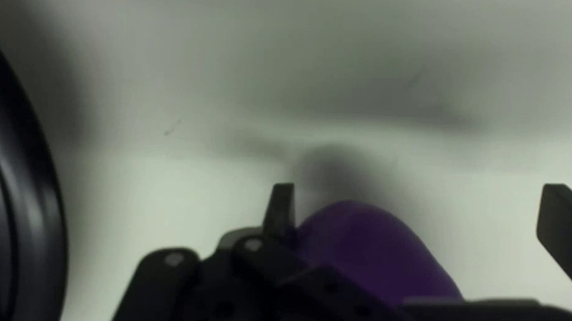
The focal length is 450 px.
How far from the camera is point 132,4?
16.2 centimetres

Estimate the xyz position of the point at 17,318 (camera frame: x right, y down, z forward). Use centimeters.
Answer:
(-9.5, 5.6, 17.3)

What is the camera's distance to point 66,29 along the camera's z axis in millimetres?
165

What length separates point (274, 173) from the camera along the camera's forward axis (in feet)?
0.607

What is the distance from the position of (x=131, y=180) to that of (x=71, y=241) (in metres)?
0.038

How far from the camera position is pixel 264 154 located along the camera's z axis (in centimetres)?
18.2

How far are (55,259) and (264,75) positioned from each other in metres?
0.097

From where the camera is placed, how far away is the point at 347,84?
0.173 meters

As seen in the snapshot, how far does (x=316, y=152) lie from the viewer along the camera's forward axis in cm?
18.2

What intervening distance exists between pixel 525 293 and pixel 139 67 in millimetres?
197

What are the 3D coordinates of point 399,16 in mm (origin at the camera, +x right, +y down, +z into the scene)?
(42, -53, 164)

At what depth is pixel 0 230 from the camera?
0.624ft

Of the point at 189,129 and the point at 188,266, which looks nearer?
the point at 188,266

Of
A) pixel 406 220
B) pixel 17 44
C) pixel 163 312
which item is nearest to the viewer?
pixel 163 312

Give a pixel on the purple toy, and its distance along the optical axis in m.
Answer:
(363, 244), 0.151 m

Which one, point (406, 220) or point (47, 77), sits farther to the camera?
point (406, 220)

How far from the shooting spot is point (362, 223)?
0.160 m
